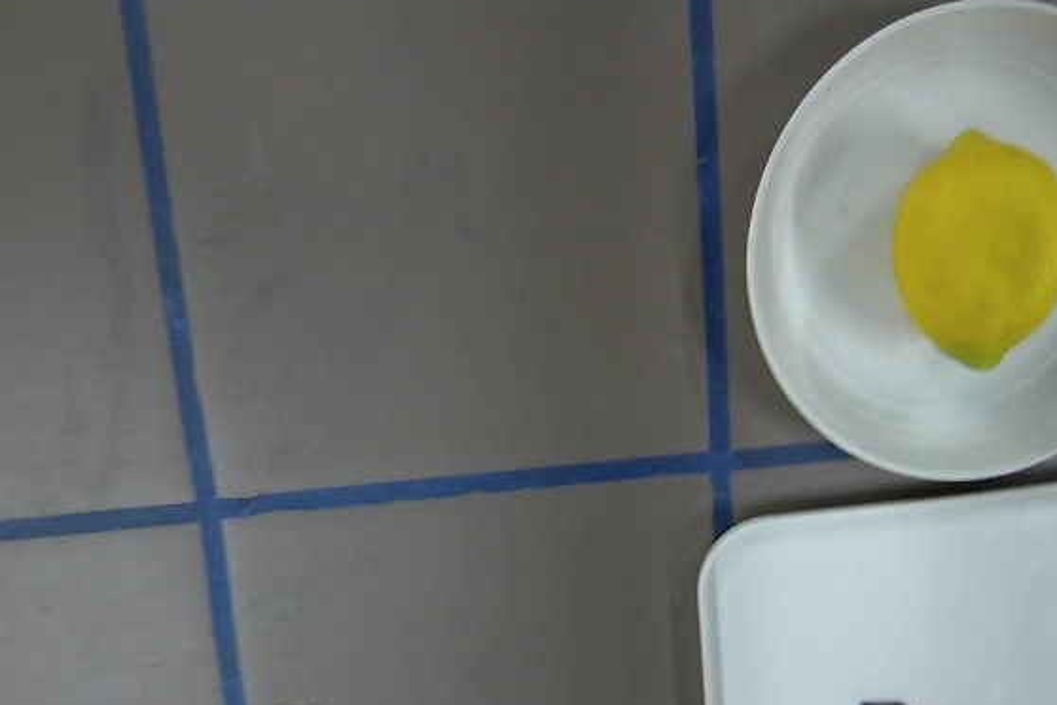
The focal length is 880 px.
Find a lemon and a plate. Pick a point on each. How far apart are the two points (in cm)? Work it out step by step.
Lemon: pixel (984, 211), depth ≈ 33.5 cm
Plate: pixel (1027, 72), depth ≈ 37.5 cm
Gap in the image plane ≈ 8.0 cm
Depth gap = 37.5 − 33.5 = 4.0 cm
Distance = √(gap in the image plane² + depth gap²) = √(8.0² + 4.0²) = 8.9 cm
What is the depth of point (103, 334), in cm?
38.7
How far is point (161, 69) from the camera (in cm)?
36.7
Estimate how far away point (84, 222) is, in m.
0.378
